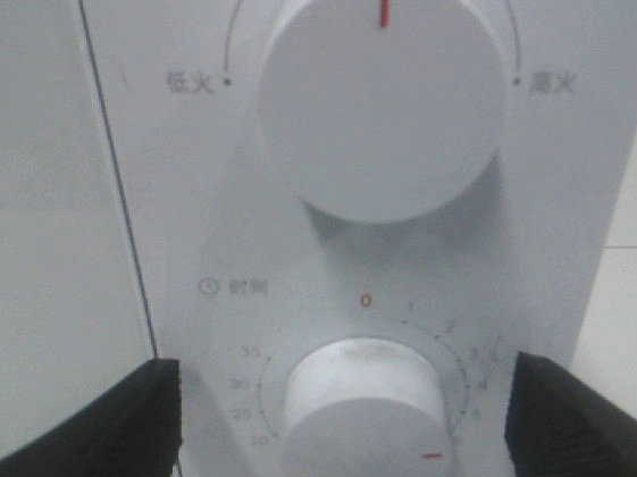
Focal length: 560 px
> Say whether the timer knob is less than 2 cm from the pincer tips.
yes
